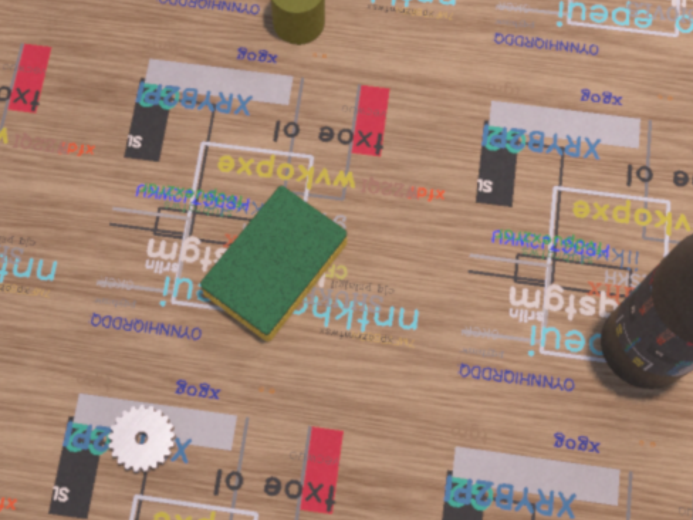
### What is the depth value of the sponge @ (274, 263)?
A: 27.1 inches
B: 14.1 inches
A

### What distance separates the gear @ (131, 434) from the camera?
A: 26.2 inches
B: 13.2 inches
A

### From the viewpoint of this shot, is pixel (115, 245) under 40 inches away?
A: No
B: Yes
B

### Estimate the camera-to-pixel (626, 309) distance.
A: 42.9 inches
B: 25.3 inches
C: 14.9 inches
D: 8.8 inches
B

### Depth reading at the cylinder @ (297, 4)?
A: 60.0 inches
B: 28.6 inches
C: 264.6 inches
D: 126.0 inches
B

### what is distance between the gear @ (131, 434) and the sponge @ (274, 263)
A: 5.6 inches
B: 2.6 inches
A

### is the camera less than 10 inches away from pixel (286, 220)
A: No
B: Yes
A

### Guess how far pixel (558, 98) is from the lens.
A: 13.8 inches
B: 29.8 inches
B

